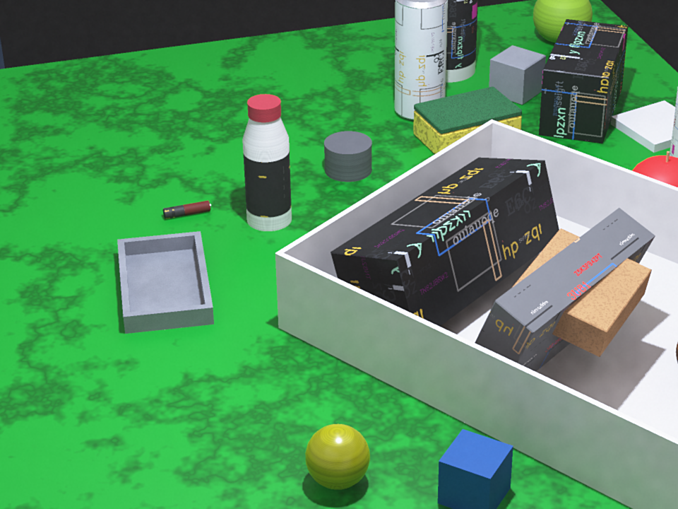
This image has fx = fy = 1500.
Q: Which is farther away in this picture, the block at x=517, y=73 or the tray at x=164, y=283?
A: block
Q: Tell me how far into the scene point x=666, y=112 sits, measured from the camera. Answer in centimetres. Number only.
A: 156
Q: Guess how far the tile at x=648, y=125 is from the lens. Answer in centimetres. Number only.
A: 154
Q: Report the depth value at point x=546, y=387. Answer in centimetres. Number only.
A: 108
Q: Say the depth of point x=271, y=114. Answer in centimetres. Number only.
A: 134
